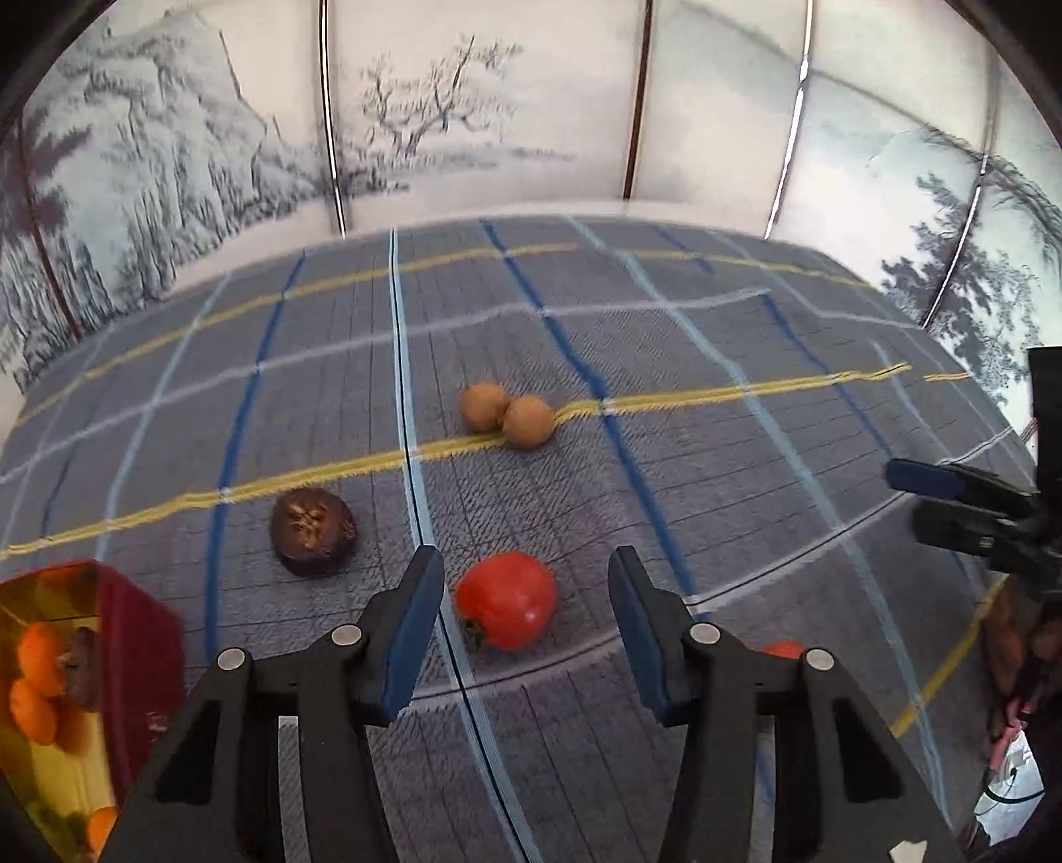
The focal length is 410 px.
How wide is the red fruit at (508, 601) where the fingers would close on it?
Approximately 0.032 meters
Determine whether the red fruit at (508, 601) or the painted screen at (465, 133) is closer to the camera.
The red fruit
Camera-to-dark mangosteen at (314, 532) range?
Approximately 0.138 meters
